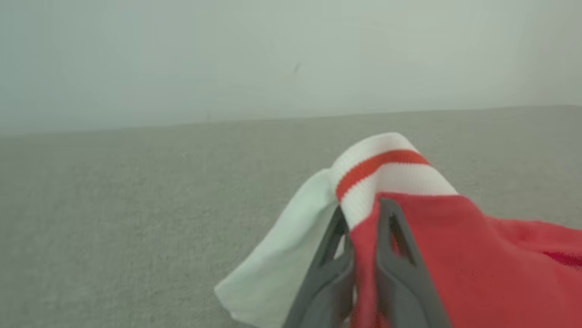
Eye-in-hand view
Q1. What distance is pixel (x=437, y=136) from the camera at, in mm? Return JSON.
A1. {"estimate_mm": 384}

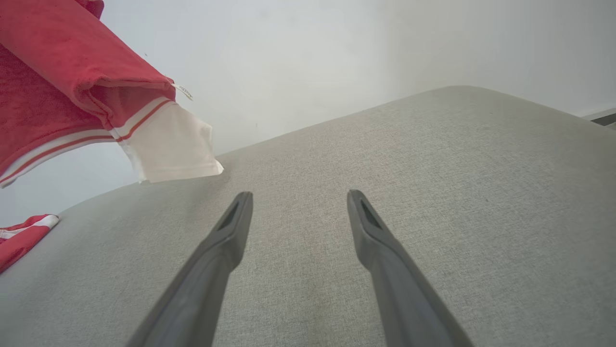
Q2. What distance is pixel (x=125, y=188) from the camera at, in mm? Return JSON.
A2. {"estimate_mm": 504}

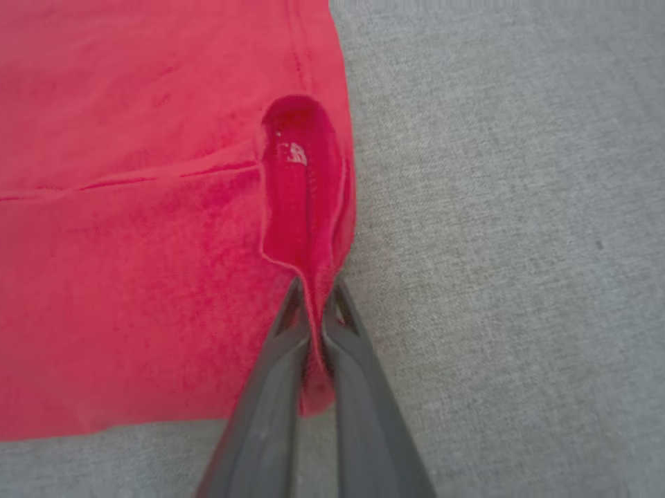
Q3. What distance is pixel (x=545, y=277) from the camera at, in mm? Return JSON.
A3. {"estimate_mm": 106}

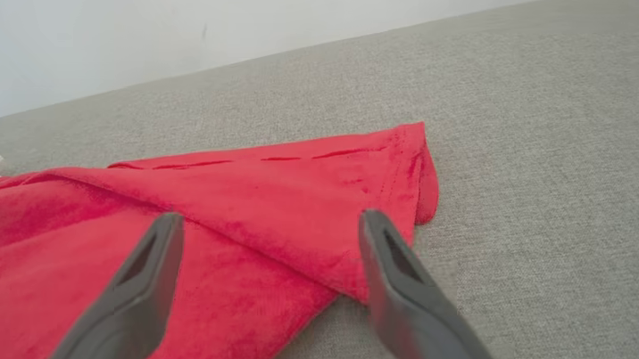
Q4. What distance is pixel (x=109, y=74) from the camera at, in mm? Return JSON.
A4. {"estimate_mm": 645}

